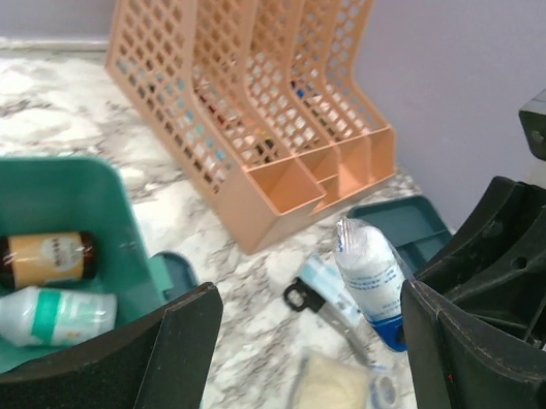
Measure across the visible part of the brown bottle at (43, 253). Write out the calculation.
True span ~ 4.2 cm
Edges: (42, 234), (47, 284)
Span in pixels = sqrt((47 - 42)**2 + (284 - 234)**2) = 50 px
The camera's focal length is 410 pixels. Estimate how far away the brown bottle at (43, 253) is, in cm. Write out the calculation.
Distance from the camera = focal length * true span / span in pixels = 410 * 4.2 / 50 = 34.4 cm
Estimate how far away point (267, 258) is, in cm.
50.2
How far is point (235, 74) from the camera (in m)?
0.508
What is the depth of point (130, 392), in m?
0.081
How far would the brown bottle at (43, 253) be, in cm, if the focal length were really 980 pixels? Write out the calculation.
Distance from the camera = focal length * true span / span in pixels = 980 * 4.2 / 50 = 82.3 cm
